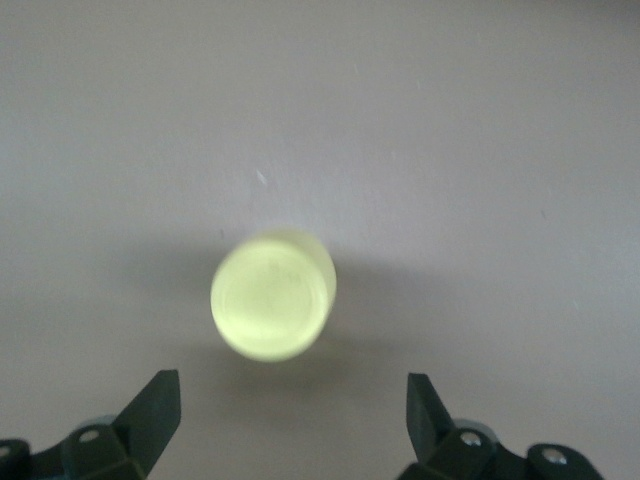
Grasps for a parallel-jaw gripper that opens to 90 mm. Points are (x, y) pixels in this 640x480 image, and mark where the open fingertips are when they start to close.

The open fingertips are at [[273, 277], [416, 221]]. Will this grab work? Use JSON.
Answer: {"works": false, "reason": "finger_hits_object"}

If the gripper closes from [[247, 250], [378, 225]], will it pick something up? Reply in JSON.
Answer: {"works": false, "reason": "finger_hits_object"}

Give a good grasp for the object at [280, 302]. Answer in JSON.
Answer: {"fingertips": [[215, 249], [333, 334]]}

